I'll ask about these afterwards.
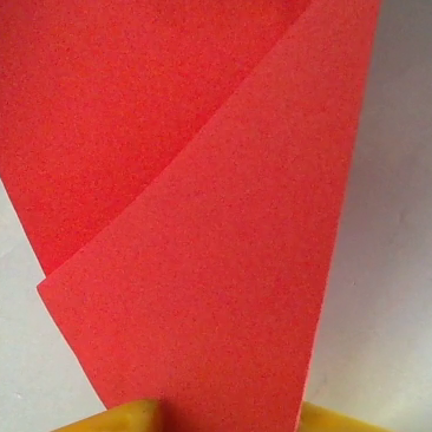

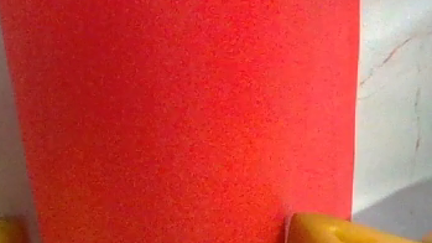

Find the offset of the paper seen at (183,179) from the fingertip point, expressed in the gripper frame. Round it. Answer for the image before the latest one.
1cm to the left, 4cm up, 2cm forward
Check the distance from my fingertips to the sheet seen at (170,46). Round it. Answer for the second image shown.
4cm
